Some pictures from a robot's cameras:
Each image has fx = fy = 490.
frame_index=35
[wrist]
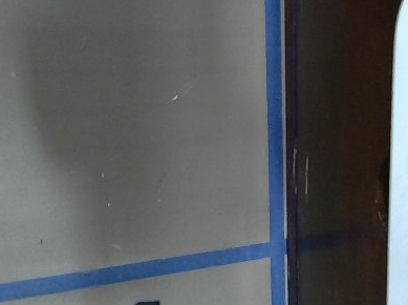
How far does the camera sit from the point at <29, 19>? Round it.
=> 0.25 m
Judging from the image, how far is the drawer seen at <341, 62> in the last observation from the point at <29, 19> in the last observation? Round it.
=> 0.15 m
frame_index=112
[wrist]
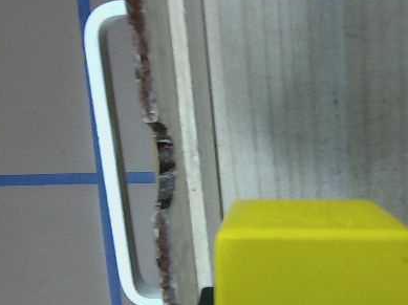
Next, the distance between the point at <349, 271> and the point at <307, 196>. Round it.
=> 0.18 m
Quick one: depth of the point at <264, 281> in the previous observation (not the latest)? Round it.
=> 0.30 m
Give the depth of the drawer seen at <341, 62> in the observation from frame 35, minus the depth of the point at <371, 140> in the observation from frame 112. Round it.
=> -0.05 m
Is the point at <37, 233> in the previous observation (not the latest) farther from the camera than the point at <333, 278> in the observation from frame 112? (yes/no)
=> yes
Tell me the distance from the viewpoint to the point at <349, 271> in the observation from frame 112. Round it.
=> 0.11 m
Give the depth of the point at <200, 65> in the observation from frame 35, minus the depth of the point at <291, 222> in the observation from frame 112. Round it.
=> 0.15 m
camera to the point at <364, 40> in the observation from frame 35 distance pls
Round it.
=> 0.20 m
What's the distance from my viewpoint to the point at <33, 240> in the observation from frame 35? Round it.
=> 0.26 m
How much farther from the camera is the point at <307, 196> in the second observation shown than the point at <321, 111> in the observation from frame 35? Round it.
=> 0.04 m
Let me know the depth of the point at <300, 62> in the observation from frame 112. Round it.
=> 0.27 m
